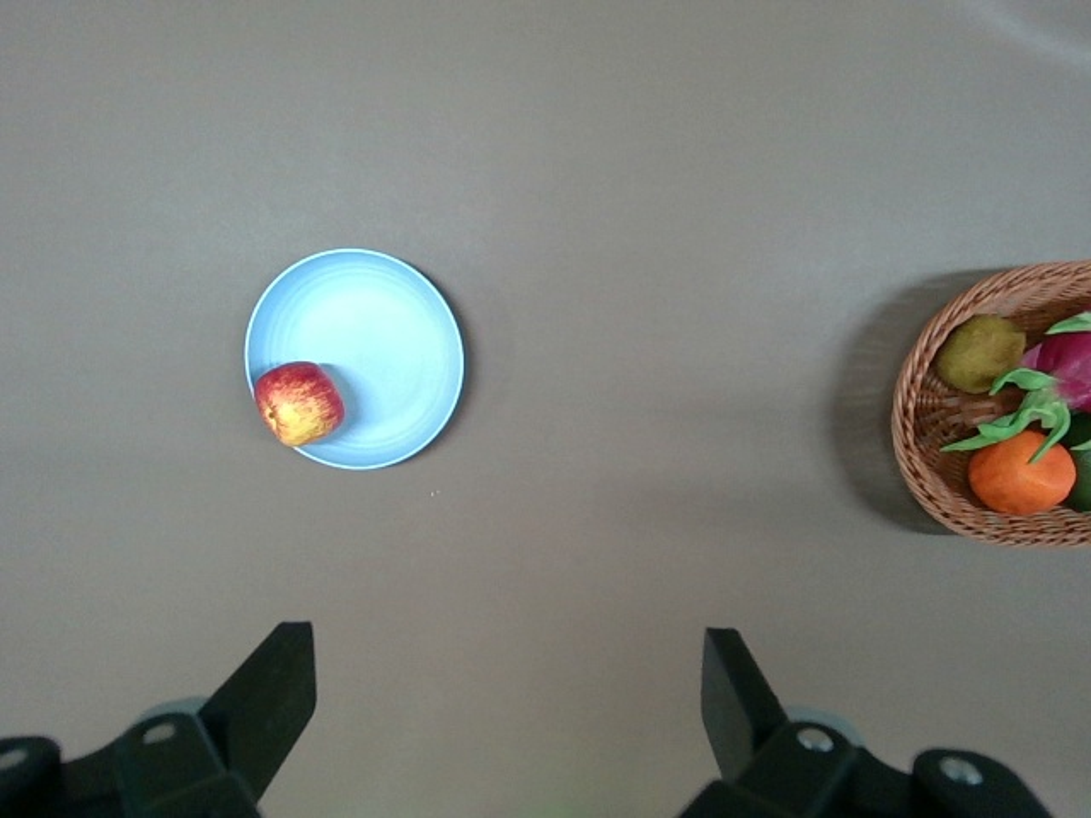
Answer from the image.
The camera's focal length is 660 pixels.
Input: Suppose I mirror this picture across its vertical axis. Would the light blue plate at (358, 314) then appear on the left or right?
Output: right
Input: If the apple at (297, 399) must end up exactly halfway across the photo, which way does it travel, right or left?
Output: right
